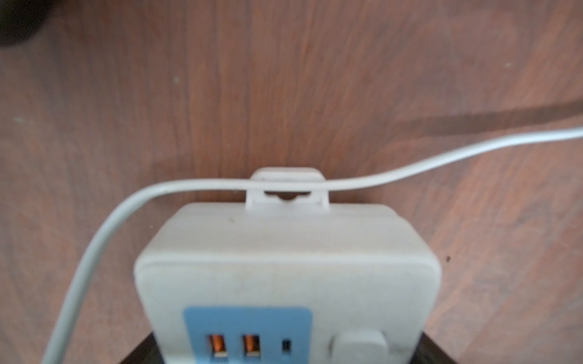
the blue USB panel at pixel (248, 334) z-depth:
6.2 centimeters
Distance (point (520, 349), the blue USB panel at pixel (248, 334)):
16.5 centimeters
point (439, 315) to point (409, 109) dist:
10.3 centimeters
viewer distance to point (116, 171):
6.7 centimeters
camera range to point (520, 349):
11.8 centimeters
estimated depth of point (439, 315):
10.5 centimeters
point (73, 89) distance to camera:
5.7 centimeters
